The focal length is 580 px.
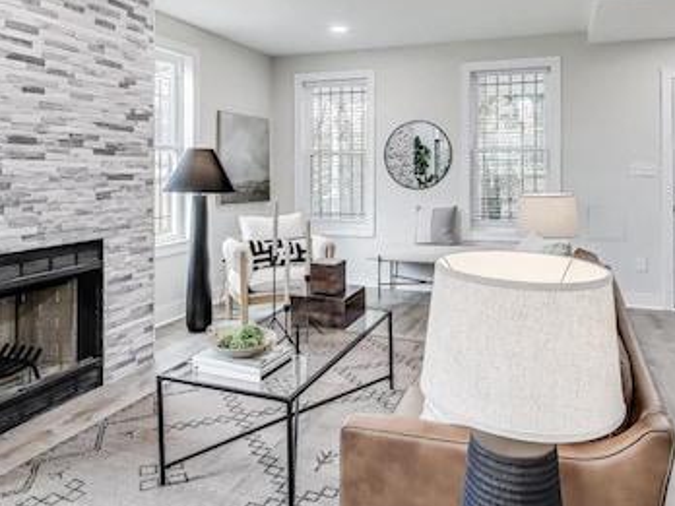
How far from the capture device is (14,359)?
10.4 feet

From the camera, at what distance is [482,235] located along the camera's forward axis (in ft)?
18.9

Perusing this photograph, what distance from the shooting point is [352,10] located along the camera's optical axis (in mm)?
4549

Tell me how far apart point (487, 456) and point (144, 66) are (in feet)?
11.1

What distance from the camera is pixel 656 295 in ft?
16.9

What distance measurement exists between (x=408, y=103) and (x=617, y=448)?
4.97 meters

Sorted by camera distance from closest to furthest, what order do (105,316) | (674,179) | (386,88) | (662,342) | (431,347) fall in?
(431,347)
(105,316)
(662,342)
(674,179)
(386,88)

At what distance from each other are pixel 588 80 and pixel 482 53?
1.04 meters

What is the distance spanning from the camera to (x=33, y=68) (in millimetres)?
2943

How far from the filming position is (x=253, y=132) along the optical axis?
19.4ft

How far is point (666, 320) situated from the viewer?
15.7 feet

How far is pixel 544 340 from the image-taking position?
0.92m

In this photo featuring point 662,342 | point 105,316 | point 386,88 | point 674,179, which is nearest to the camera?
point 105,316

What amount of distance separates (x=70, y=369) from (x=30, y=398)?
0.29 meters

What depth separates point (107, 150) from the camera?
3426 mm

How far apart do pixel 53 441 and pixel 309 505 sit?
1.34m

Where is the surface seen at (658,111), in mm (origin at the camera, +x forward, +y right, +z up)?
(4994, 2852, 1261)

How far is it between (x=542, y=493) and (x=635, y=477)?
33 cm

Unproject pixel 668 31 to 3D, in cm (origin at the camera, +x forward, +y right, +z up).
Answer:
(461, 274, 183)

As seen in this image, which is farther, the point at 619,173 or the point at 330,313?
the point at 619,173

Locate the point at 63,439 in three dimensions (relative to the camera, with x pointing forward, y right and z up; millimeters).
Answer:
(2852, -1277, -859)

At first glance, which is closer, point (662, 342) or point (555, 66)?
point (662, 342)
